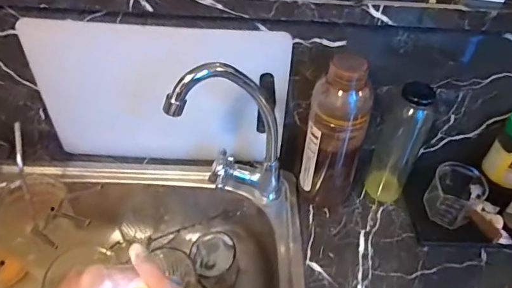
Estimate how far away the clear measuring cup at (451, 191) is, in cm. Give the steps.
Edges: (470, 166), (441, 226)
True size ~ 9.6 cm
Apparent size = sqrt((470 - 441)**2 + (226 - 166)**2) = 67 px
Focal length ~ 400 px
Depth = focal length * true size / apparent size = 400 * 9.6 / 67 = 57.3 cm
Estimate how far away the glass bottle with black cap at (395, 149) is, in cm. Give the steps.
Edges: (426, 83), (373, 199)
True size ~ 18.1 cm
Apparent size = sqrt((426 - 373)**2 + (199 - 83)**2) = 128 px
Depth = focal length * true size / apparent size = 400 * 18.1 / 128 = 56.6 cm
